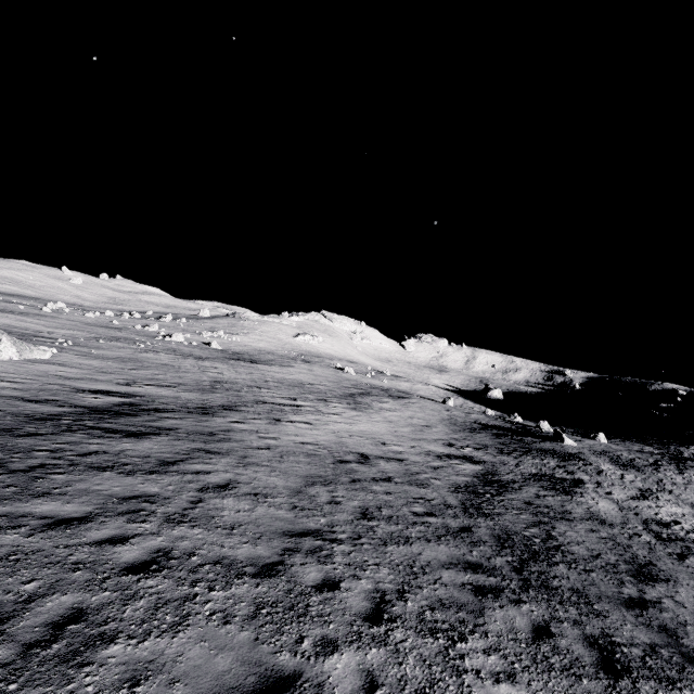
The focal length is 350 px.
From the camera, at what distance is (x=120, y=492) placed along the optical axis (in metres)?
8.34

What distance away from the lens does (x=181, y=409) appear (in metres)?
18.0

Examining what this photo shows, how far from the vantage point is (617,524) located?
47.9 feet

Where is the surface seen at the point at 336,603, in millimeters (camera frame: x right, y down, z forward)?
(-181, 4507, 6098)

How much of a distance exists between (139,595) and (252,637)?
6.17 feet

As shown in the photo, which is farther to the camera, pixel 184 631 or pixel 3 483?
pixel 3 483

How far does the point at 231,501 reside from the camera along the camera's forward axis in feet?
30.1

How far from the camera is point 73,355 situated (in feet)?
88.2

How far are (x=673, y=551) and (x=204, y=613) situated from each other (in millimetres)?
16406

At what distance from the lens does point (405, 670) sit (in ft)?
16.4

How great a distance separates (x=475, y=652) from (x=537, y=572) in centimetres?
431

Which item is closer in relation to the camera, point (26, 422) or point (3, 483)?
point (3, 483)

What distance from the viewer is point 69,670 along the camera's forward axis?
3.99 m

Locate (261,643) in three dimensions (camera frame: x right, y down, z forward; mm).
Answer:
(-1208, 4210, 4926)

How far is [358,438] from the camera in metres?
19.9

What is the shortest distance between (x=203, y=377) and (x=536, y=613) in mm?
26725

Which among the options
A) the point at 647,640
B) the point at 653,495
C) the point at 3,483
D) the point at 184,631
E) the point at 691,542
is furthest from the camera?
the point at 653,495

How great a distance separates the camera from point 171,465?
1065cm

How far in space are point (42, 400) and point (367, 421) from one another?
1838cm

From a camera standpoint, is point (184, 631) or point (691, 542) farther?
point (691, 542)

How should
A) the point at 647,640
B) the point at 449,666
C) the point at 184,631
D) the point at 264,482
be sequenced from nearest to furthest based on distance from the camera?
the point at 184,631
the point at 449,666
the point at 647,640
the point at 264,482

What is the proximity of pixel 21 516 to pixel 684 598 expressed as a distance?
51.2 ft

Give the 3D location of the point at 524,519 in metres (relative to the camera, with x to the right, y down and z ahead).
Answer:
(6.43, 6.28, 12.59)
